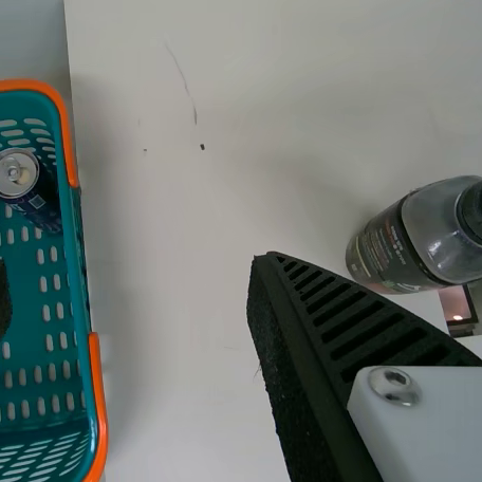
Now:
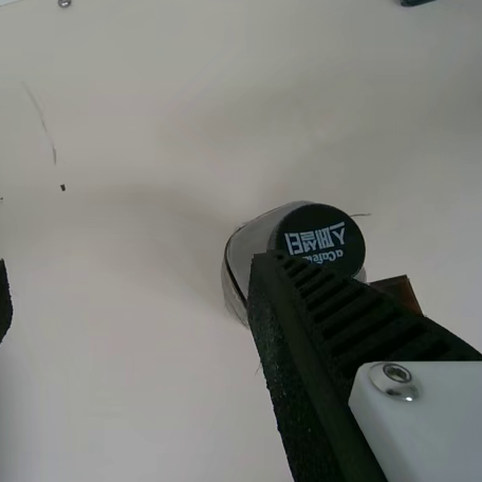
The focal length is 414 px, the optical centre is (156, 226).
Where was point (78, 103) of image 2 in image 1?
[219, 72]
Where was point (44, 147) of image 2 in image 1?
[186, 108]
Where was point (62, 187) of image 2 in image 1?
[202, 146]
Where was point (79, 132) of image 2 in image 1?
[219, 99]
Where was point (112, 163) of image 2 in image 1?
[248, 130]
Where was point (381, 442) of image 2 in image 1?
on the gripper
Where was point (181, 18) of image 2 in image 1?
[319, 7]
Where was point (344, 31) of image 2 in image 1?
[472, 36]
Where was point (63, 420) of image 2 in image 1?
[193, 348]
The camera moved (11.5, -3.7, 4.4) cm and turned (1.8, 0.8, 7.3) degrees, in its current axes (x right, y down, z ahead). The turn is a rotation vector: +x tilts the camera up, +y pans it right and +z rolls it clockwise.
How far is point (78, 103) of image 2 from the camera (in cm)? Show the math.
Same point in image 1: (219, 72)
Lens distortion: small
With the camera's turn undone = (219, 72) rotated by (-1.8, -0.8, -7.3) degrees = (193, 81)
Shift in x = 193 - 78 = 115 px
Pixels from centre = 193 - 156 = 37 px
Depth = (focal length * move right - pixels from centre * move ahead) / shift = (414 * 11.5 - 37 * 4.4) / 115 = (4761 - 162.8) / 115 = 4598.2 / 115 = 40.0 cm
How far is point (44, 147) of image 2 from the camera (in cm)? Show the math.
Same point in image 1: (186, 108)
Lens distortion: small
With the camera's turn undone = (186, 108) rotated by (-1.8, -0.8, -7.3) degrees = (166, 120)
Shift in x = 166 - 44 = 122 px
Pixels from centre = 166 - 156 = 10 px
Depth = (focal length * move right - pixels from centre * move ahead) / shift = (414 * 11.5 - 10 * 4.4) / 122 = (4761 - 44) / 122 = 4717 / 122 = 38.7 cm
